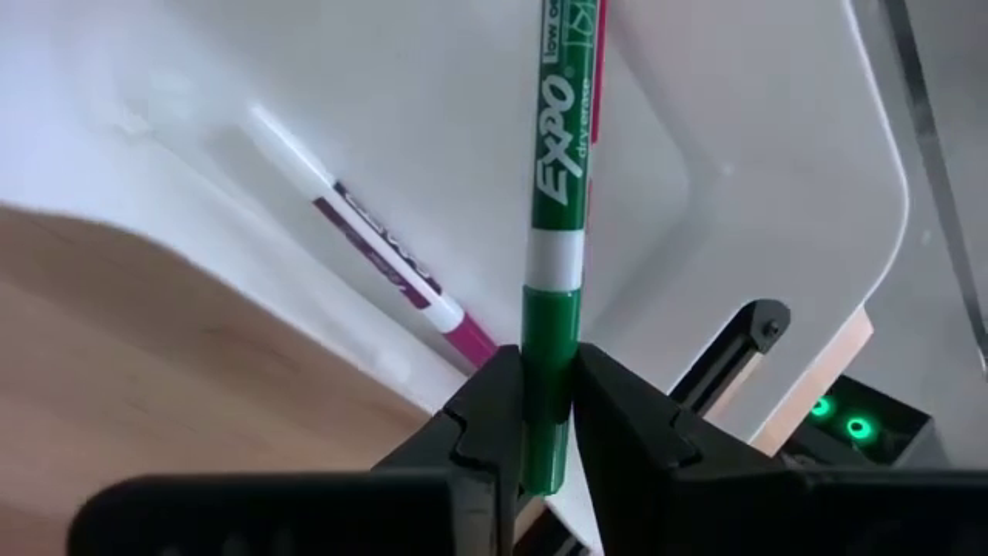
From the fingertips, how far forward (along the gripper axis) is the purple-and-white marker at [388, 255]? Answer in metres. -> 0.063 m
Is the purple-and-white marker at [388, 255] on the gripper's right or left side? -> Left
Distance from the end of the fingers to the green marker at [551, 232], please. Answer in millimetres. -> 34 mm
